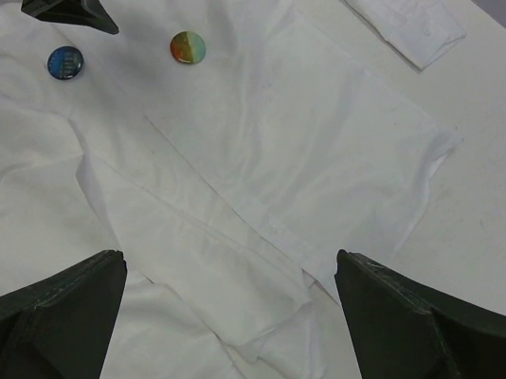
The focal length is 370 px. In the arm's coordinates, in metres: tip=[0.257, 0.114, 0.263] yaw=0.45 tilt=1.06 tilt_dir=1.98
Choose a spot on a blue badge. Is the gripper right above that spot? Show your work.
Blue badge: at (65, 63)
Where the gripper would land: (208, 262)
Offset right in the image ≈ -0.170 m
Offset up in the image ≈ 0.228 m
Image right, in the arm's axes = (cos(yaw), sin(yaw)) = (cos(0.45), sin(0.45)) = (0.900, 0.435)
Image up, in the arm's axes = (-sin(yaw), cos(yaw)) = (-0.435, 0.900)
Move = offset right × image right + offset up × image up = -0.170 × (0.900, 0.435) + 0.228 × (-0.435, 0.900) = (-0.252, 0.131) m
Target = tip + move = (0.257, 0.114) + (-0.252, 0.131) = (0.005, 0.245) m
Distance to move = √((-0.252)² + 0.131²) = 0.284 m
Lined up (within 0.02 m)? 0.284 ≥ 0.02, so no
